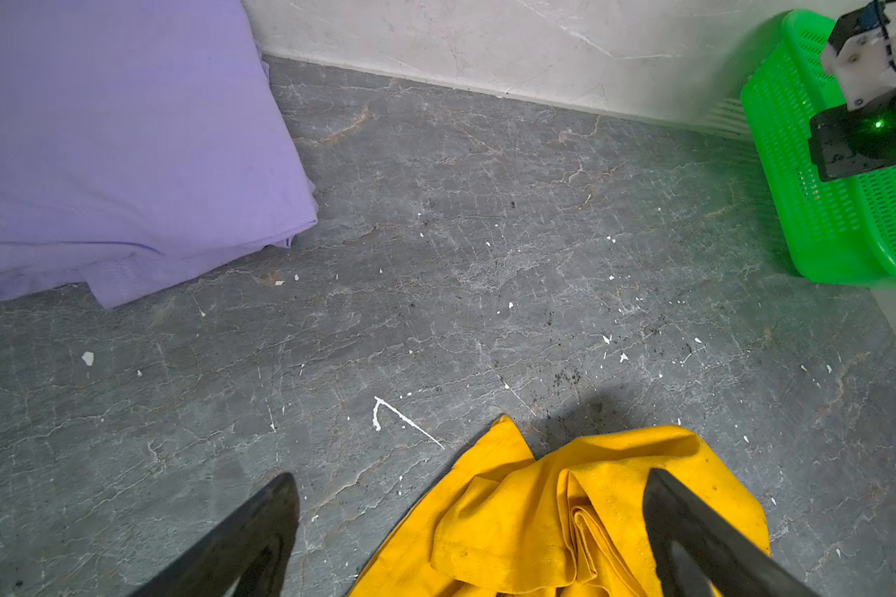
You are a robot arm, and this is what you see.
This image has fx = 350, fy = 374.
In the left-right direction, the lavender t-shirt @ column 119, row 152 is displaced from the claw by 26.8 cm to the left.
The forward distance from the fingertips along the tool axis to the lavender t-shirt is 22.0 cm.
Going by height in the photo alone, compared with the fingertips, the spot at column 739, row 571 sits lower.
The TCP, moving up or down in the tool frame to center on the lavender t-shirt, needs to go 6.1 cm up.
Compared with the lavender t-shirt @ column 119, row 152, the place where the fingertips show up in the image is lower.
